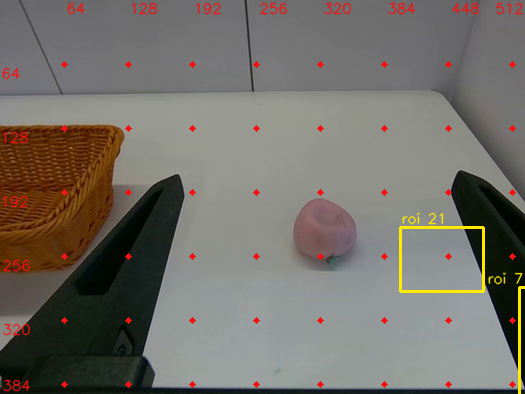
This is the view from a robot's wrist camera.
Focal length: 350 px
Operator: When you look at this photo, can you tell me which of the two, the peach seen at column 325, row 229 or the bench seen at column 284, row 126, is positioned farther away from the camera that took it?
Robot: Of the two, the peach seen at column 325, row 229 and the bench seen at column 284, row 126, the farther is the bench.
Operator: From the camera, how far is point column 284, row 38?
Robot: The camera is separated from point column 284, row 38 by 0.635 m.
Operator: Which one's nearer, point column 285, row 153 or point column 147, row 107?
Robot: Looking at point column 285, row 153 and point column 147, row 107, the camera sits closer to point column 285, row 153.
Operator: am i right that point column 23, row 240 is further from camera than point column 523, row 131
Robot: nope
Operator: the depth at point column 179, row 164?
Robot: From the viewpoint of this photo, point column 179, row 164 is 0.503 m away.
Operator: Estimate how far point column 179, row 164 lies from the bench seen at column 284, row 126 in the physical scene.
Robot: Straight-line distance, the bench seen at column 284, row 126 to point column 179, row 164: 0.183 m.
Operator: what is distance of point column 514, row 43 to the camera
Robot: From the viewpoint of this photo, point column 514, row 43 is 0.471 m away.
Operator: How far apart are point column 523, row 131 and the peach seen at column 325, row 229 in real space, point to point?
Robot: As the crow flies, point column 523, row 131 to the peach seen at column 325, row 229 is 0.339 m.
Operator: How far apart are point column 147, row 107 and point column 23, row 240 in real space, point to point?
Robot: A straight line from point column 147, row 107 to point column 23, row 240 would be 0.428 m long.
